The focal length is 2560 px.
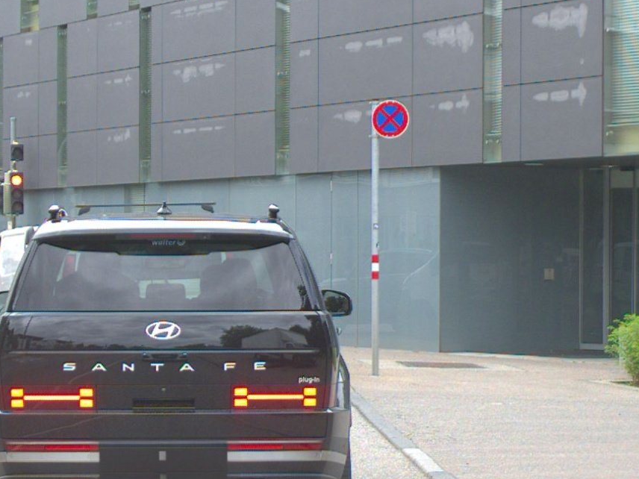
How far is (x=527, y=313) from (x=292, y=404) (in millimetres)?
26797

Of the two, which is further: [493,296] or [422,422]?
[493,296]

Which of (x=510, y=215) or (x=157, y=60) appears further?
(x=157, y=60)

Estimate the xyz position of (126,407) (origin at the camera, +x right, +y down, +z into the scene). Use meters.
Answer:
(-0.89, 0.77, 11.85)

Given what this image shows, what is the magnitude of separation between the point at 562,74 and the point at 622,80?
1502 millimetres

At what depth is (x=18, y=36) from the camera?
178ft

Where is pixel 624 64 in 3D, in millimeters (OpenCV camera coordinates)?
(4041, -2299, 34131)

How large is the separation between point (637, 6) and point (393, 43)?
6375 mm

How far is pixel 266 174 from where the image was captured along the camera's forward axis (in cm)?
4355

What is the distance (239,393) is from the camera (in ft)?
39.4

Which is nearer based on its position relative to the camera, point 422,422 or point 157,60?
point 422,422

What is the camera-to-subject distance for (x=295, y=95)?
42633 mm

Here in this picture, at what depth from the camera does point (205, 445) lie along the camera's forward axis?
11915 mm

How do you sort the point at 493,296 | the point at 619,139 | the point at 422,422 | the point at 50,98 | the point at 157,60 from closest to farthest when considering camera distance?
the point at 422,422, the point at 619,139, the point at 493,296, the point at 157,60, the point at 50,98

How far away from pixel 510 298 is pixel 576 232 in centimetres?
152

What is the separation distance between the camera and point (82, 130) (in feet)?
167

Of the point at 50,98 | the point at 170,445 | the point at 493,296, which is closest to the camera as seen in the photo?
the point at 170,445

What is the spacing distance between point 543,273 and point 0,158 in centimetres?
1927

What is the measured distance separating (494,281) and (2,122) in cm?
1913

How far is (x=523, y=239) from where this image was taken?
38.6 metres

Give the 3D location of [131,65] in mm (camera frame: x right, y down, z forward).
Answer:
(-3596, -3303, 48833)

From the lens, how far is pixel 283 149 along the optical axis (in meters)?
43.0

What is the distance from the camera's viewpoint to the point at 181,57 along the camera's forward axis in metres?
46.7
